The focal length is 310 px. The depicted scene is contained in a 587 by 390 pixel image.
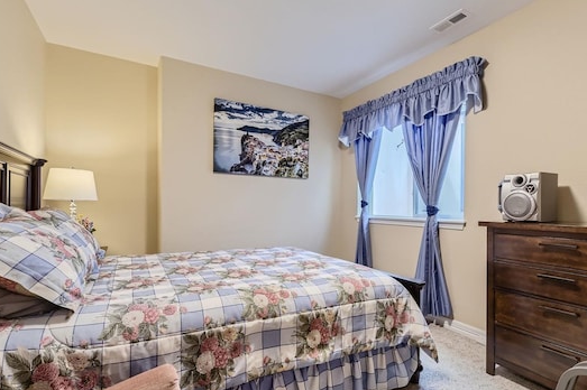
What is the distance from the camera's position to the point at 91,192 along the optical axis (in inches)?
111

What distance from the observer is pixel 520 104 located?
7.32 ft

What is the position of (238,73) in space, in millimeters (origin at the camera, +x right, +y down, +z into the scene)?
(-603, -1366, 3611)

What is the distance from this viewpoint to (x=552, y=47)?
2.04 metres

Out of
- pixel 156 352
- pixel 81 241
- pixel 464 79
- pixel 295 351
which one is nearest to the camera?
pixel 156 352

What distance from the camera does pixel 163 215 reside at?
3.26 m

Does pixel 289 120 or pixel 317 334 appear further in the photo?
pixel 289 120

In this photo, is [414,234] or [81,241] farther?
[414,234]

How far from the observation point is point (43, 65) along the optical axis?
3079 mm

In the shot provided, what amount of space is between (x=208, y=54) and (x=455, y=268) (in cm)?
309

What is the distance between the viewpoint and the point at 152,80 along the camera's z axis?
139 inches

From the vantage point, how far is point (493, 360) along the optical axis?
6.16ft

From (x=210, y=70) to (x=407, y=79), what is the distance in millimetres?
2108

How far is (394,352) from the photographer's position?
1.74 m

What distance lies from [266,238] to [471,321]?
2.28m

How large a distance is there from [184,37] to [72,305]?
8.12 feet

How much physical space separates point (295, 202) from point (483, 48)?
2.49 m

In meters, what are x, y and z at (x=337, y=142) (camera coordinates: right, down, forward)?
(0.61, -0.71, 4.26)

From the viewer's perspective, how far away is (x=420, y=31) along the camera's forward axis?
2590 mm

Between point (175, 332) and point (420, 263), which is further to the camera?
point (420, 263)

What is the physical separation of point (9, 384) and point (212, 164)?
2650 millimetres

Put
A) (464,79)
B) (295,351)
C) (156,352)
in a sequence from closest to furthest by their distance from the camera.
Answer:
(156,352) → (295,351) → (464,79)

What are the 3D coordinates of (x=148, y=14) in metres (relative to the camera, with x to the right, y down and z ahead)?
(-1.13, -1.42, 2.60)
